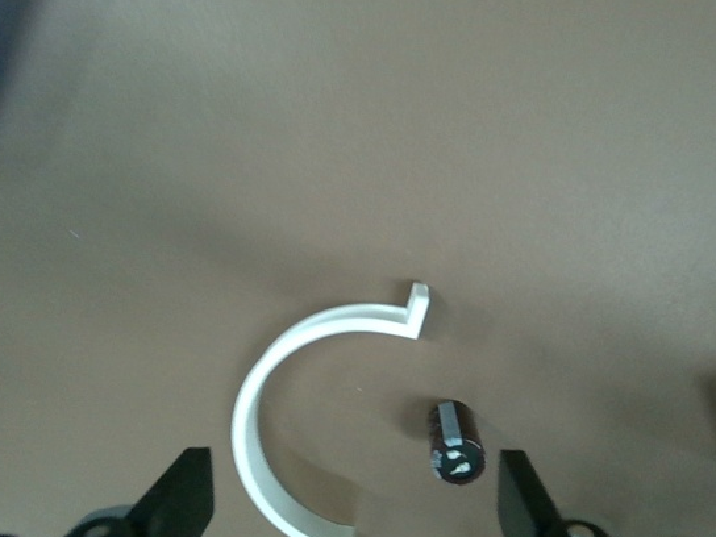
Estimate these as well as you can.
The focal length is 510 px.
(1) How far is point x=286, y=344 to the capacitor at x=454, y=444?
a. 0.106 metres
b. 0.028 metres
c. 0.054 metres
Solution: a
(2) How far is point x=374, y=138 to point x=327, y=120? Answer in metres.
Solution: 0.028 metres.
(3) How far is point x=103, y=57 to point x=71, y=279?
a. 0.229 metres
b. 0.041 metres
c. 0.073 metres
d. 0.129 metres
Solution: d
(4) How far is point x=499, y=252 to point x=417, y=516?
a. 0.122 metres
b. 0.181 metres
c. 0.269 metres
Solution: b
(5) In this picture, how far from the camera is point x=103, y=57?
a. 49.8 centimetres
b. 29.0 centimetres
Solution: b
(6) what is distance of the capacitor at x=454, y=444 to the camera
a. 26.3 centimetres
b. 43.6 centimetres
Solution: a
